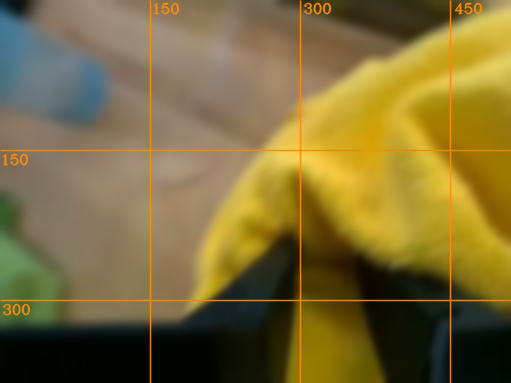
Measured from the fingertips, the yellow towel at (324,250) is 12 mm away.
